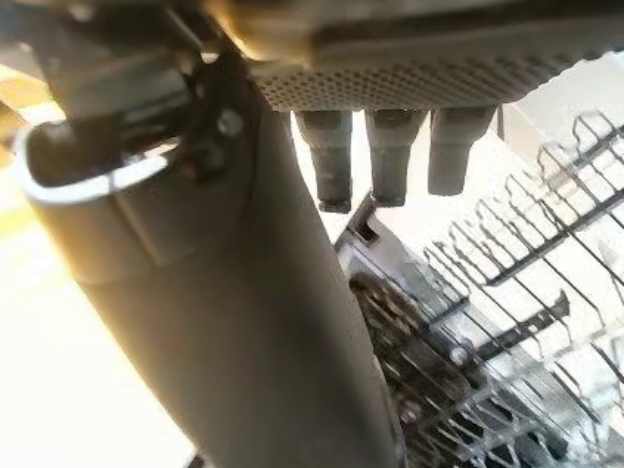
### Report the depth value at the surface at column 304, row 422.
Its depth is about 7.3 centimetres.

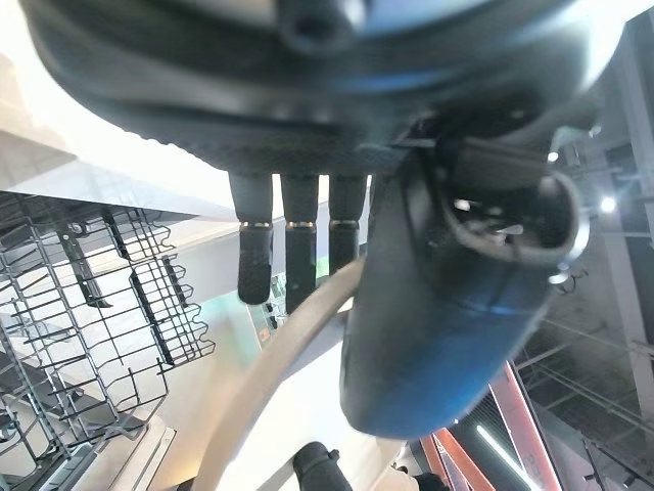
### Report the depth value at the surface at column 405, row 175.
Its depth is about 6.0 centimetres.

